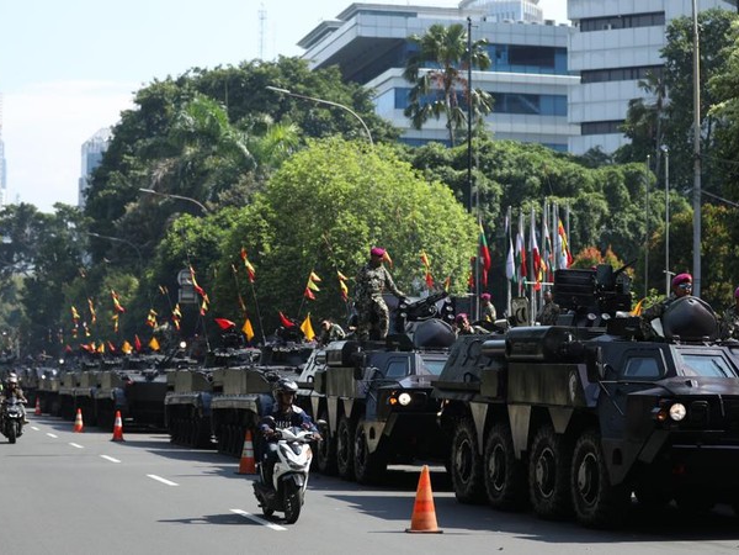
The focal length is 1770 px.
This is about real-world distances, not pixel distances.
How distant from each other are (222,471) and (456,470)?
23.2 feet

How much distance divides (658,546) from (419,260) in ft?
127

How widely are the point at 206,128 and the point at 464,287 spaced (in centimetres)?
2078

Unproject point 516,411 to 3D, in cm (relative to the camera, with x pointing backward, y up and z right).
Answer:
(-1842, -139, 154)

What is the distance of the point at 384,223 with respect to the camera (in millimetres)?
53311

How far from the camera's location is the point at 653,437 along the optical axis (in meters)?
15.4

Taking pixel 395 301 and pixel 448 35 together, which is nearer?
pixel 395 301

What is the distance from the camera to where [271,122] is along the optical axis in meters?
73.8

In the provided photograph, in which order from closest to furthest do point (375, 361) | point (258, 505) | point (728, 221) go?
point (258, 505)
point (375, 361)
point (728, 221)

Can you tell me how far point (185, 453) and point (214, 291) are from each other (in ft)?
94.3

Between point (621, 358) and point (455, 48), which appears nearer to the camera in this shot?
point (621, 358)

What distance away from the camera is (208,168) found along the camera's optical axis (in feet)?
249

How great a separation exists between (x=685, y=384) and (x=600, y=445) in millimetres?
985

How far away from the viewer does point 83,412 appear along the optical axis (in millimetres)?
52692

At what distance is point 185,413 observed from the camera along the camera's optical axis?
37.2 metres

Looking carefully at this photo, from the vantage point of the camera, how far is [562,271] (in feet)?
64.8

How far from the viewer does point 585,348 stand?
55.2 feet

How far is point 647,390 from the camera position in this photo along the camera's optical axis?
15.8 metres

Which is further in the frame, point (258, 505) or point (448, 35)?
point (448, 35)

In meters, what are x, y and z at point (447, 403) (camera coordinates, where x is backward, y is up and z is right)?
(-20.93, -1.50, 0.93)

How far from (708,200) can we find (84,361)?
104 ft

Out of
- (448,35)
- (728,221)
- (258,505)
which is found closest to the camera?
(258,505)

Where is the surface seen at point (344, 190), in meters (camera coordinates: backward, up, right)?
(-53.16, 2.61, -0.76)
